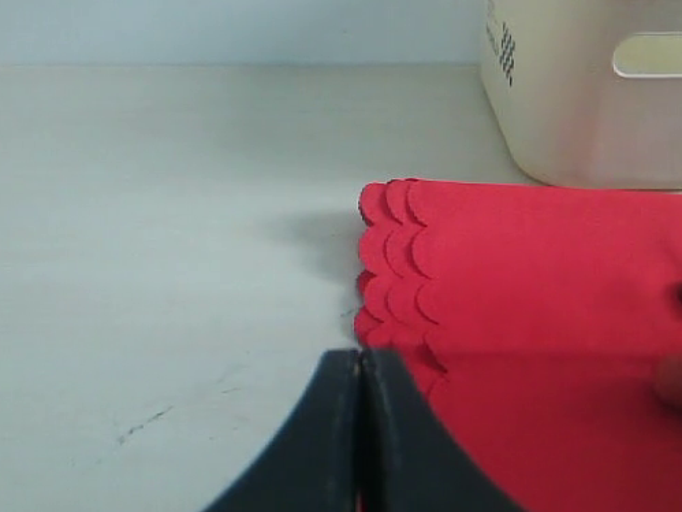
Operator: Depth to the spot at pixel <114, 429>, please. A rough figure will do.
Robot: About 33 centimetres.
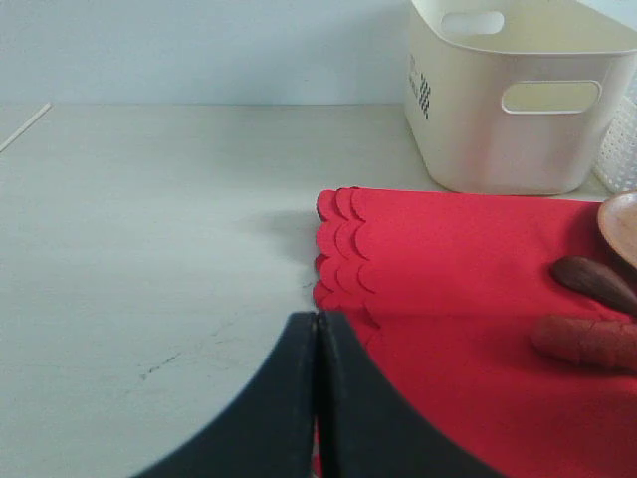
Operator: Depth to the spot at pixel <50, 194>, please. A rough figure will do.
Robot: About 49 centimetres.
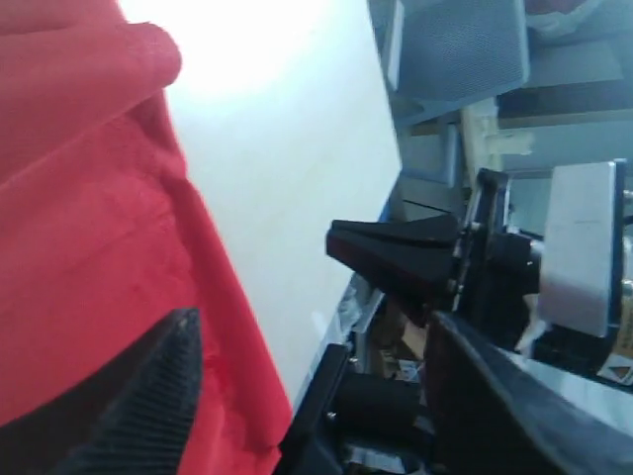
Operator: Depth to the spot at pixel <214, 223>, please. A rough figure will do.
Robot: About 36 centimetres.
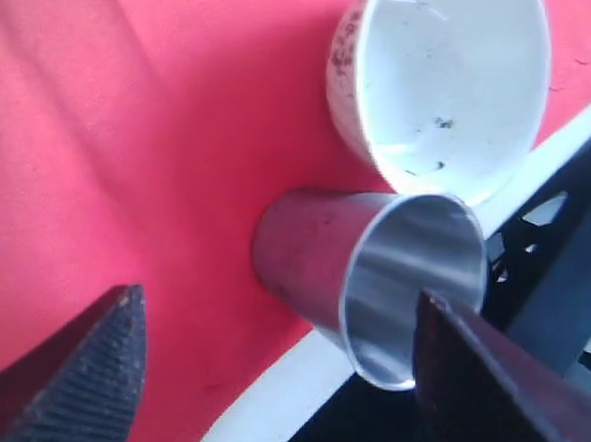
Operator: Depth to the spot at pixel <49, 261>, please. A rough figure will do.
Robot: About 21 centimetres.
